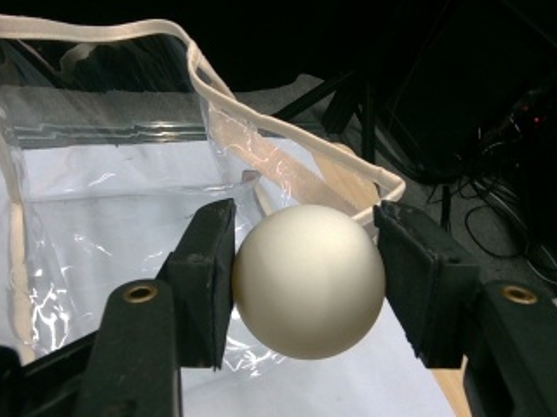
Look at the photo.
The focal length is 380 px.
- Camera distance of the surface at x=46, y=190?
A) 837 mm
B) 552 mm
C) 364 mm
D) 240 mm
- C
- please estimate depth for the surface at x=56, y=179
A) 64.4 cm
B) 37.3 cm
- B
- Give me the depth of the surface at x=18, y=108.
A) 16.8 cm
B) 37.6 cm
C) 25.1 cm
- C
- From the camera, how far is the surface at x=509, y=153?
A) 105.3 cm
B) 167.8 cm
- B
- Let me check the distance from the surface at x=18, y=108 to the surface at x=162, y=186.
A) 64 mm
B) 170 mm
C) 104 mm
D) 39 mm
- B
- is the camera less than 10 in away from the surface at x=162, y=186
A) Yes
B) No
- B
